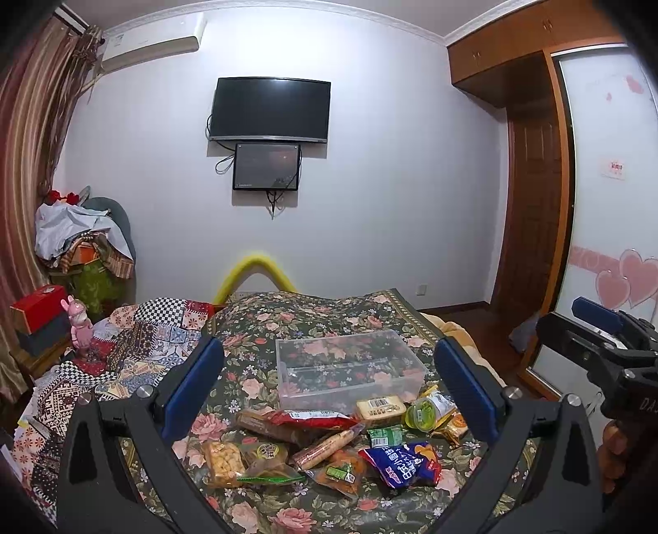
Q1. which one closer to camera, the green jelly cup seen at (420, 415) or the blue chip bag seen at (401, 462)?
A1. blue chip bag

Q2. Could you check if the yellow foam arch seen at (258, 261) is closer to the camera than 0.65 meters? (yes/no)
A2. No

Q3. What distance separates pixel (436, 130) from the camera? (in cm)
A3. 165.2

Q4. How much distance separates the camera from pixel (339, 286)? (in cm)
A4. 180.2

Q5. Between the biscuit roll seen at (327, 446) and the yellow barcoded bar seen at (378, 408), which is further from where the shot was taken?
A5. yellow barcoded bar

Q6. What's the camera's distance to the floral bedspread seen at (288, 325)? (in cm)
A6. 64.7

